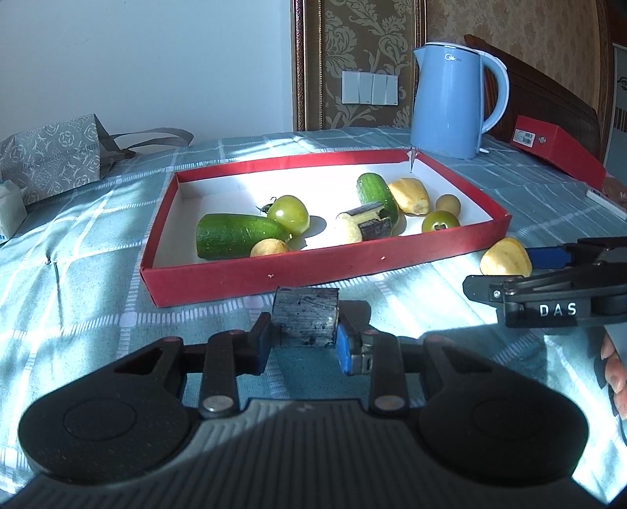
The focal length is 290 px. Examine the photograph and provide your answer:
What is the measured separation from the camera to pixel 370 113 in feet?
2.393

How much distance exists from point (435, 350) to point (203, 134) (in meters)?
0.728

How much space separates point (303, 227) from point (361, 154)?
17.7cm

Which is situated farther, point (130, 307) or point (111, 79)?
point (111, 79)

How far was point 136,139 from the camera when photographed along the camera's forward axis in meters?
0.485

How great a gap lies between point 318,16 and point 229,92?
294 millimetres

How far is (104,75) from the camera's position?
1.640 ft

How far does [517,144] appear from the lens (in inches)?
24.18

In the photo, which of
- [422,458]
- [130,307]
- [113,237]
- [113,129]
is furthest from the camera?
[113,129]

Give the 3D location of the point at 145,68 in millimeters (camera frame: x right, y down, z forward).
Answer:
(-387, -437, 531)

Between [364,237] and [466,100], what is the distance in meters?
0.453

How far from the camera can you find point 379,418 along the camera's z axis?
5.6 cm

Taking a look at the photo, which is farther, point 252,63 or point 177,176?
point 252,63

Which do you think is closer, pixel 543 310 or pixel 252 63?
pixel 543 310

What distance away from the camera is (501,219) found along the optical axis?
22.1 centimetres

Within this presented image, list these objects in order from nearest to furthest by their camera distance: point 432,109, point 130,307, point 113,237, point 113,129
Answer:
1. point 130,307
2. point 113,237
3. point 432,109
4. point 113,129

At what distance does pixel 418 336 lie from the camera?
165mm

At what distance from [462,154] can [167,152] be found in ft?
1.917

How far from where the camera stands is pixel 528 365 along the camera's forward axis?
13.3cm

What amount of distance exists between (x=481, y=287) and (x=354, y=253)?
93 millimetres

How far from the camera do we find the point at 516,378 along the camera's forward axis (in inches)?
2.29

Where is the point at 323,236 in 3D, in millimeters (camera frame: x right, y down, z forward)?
(16, -10, 252)

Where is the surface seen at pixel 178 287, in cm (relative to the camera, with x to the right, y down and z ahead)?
(-8.1, 2.5, 17.4)
